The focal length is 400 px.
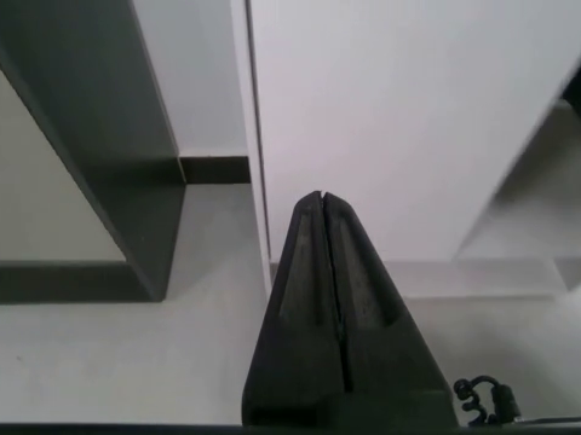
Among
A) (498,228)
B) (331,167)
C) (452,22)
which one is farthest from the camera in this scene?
(498,228)

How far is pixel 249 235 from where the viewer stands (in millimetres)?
667

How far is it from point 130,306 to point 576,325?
66.7 centimetres

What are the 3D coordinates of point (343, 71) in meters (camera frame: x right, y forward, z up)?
(0.037, 0.279, 0.102)

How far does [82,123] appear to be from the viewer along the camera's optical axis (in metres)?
0.369

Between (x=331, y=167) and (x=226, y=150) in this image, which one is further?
(x=226, y=150)

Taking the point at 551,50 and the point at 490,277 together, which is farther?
the point at 490,277

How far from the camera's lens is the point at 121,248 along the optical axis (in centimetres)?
46.5

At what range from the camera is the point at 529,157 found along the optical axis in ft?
1.900

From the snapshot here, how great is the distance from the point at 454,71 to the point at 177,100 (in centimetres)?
43.1

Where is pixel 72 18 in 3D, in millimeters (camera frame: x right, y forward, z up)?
(-194, 351, 177)

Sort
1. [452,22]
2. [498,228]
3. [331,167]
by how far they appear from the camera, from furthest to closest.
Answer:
[498,228]
[331,167]
[452,22]

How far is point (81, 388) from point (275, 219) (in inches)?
14.40

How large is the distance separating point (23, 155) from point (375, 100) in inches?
11.87

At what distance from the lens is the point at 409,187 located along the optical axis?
0.378 meters

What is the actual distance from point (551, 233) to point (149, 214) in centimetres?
53.2

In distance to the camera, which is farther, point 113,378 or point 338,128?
point 113,378

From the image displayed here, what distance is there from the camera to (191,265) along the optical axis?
63.1 cm

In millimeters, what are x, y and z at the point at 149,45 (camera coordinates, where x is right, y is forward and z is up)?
(-187, 525, 228)

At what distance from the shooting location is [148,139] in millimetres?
537

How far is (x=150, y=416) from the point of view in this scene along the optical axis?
508mm

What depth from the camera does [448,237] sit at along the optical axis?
1.469ft

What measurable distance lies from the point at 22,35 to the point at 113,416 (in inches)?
17.77
